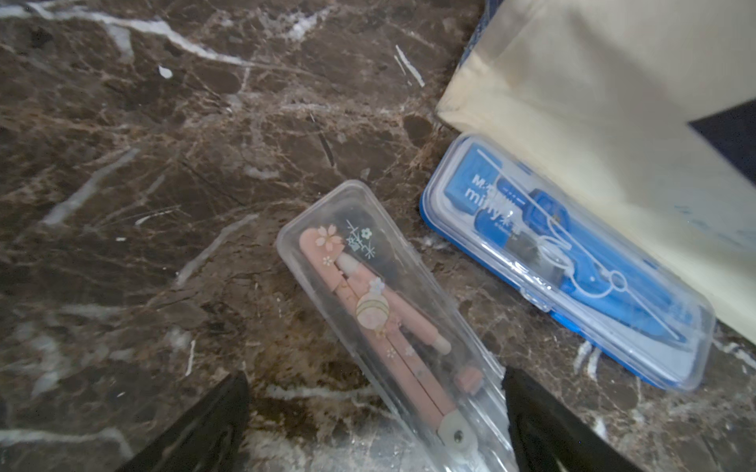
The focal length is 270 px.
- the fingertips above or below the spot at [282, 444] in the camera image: Above.
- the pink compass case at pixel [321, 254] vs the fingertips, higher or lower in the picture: Higher.
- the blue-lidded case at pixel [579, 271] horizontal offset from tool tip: 4 inches right.
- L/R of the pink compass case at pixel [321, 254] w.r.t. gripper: Left.
